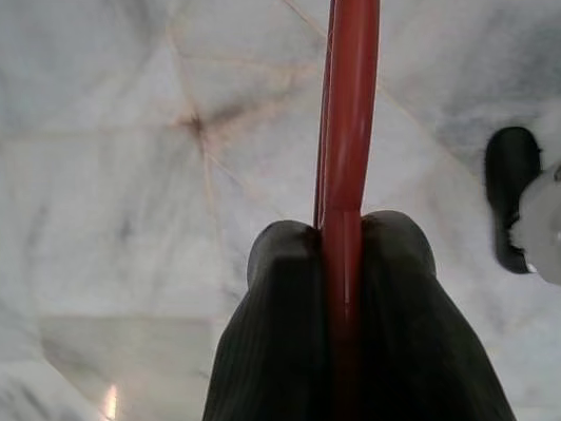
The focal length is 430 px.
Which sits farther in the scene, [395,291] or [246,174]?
[246,174]

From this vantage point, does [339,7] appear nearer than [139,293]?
Yes

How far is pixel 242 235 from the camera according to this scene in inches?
26.33

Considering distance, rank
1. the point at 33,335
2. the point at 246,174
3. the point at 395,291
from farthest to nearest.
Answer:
the point at 33,335 > the point at 246,174 > the point at 395,291

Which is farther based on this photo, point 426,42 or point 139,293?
point 139,293

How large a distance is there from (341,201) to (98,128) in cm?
72.0

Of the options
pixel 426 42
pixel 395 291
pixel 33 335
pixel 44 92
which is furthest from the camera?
pixel 33 335

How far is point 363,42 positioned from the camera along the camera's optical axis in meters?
0.07

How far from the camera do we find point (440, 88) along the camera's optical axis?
0.55 meters

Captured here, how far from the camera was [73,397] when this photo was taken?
87.2cm

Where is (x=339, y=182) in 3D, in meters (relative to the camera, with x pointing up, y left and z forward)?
(0.005, -0.011, 0.076)

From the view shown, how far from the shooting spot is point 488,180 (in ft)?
1.80

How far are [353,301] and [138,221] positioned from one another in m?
0.70

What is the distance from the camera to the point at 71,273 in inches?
31.63

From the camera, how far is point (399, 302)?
0.204ft

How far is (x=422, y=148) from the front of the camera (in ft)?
1.88

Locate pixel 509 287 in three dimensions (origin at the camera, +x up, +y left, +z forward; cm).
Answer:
(-10.9, -32.5, 58.2)

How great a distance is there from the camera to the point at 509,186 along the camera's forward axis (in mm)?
517

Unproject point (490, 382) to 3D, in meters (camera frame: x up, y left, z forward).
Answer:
(-0.024, -0.029, 0.057)

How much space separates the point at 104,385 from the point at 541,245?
32.17 inches

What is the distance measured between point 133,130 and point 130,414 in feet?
1.78

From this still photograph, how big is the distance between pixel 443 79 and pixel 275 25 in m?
0.24
